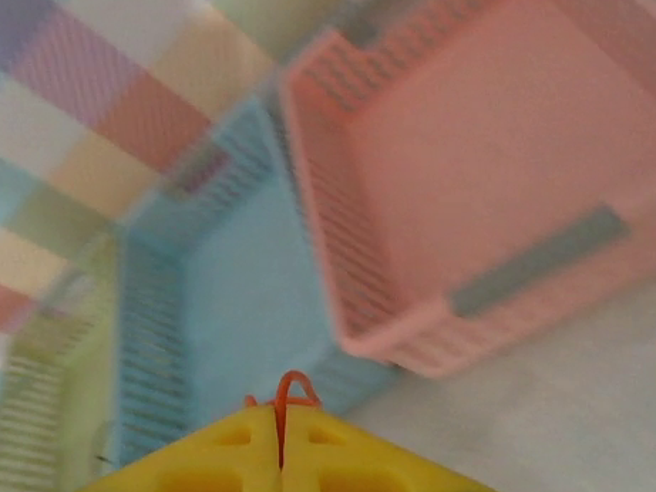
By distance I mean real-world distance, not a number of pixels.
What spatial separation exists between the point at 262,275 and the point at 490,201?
8.48 inches

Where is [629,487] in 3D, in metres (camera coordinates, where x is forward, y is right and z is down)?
(0.269, 0.135, 0.109)

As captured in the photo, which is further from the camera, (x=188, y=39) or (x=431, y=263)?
(x=188, y=39)

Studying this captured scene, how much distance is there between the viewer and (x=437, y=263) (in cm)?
38.9

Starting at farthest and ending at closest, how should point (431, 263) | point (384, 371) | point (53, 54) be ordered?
point (53, 54) → point (431, 263) → point (384, 371)

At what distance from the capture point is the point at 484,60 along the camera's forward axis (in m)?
0.446

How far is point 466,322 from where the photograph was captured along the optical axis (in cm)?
29.5

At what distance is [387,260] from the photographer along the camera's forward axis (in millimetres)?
414

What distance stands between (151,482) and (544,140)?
36.4 centimetres

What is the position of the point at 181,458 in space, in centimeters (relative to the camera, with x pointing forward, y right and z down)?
(7.2, -1.9, 2.8)

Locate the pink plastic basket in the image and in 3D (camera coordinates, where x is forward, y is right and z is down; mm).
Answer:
(507, 155), at (392, 121, -62)

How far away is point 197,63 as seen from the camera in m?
0.505

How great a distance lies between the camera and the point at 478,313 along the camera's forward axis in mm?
271

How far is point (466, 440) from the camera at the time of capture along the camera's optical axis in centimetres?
32.5

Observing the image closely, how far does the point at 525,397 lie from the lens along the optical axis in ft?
1.033

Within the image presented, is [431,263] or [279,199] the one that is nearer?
[431,263]

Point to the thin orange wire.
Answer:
(288, 388)

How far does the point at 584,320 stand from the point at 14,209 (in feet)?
1.813

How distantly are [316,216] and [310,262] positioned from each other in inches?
1.34
